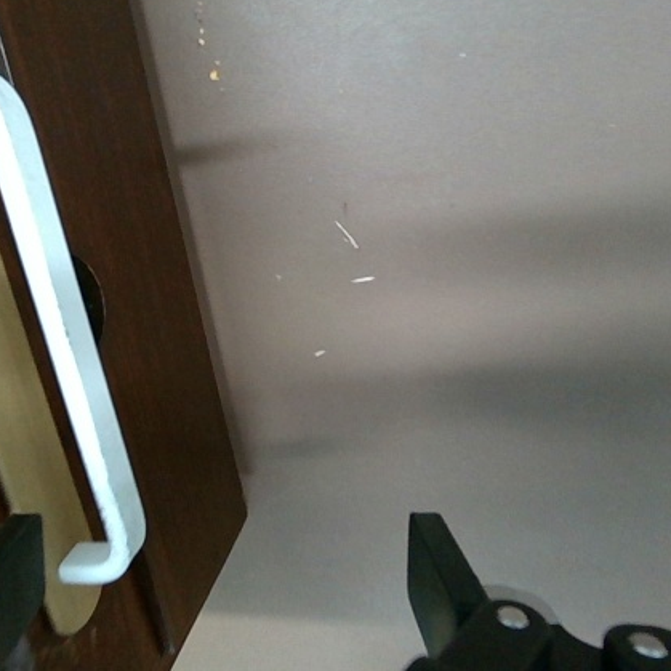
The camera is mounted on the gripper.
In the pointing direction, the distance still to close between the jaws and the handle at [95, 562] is 34mm.
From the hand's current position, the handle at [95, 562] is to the left.
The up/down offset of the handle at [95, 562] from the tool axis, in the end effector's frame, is 28mm down.
